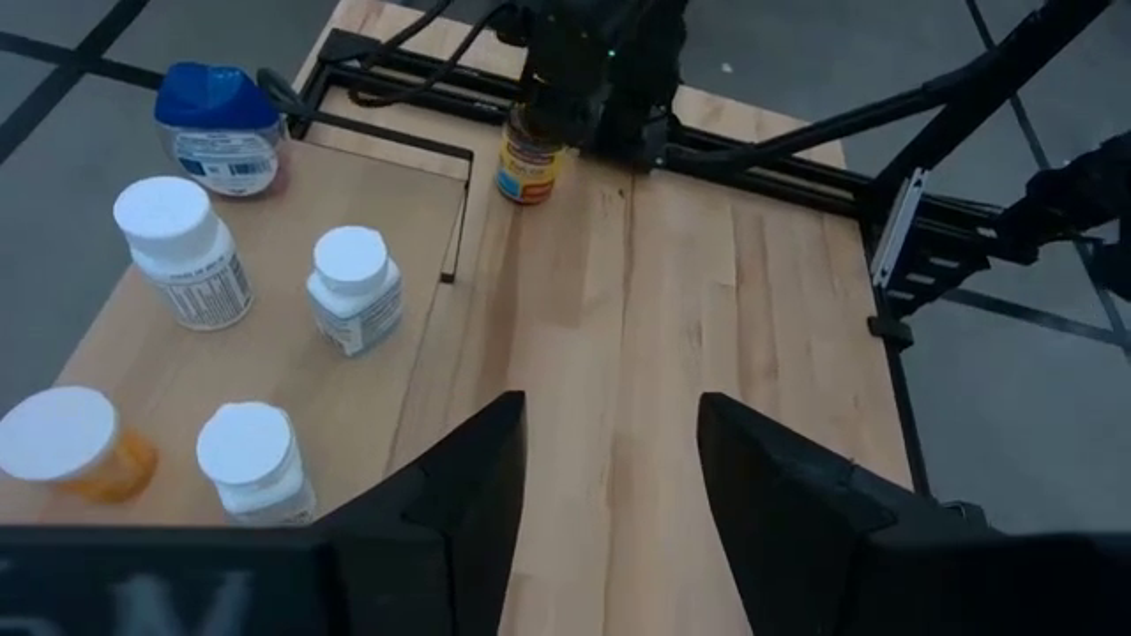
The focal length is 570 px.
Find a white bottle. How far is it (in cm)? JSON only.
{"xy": [179, 237], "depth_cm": 29.6}
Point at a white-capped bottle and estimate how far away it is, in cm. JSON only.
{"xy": [250, 458], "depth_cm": 25.7}
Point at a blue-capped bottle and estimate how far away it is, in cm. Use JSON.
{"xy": [214, 112], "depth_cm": 35.0}
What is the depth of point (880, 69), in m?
2.723
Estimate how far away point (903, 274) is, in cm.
81.6
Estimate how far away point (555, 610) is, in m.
0.468
